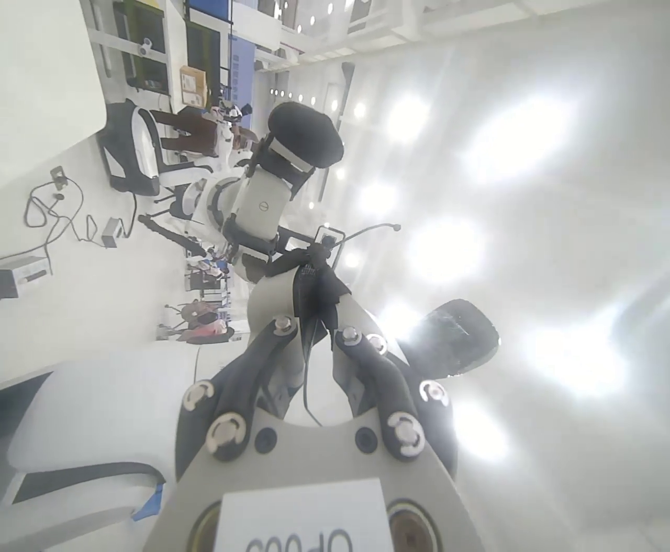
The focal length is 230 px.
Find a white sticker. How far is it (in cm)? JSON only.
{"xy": [343, 516], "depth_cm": 4.7}
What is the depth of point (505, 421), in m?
3.42
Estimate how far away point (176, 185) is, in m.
2.48
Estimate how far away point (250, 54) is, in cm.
511.2
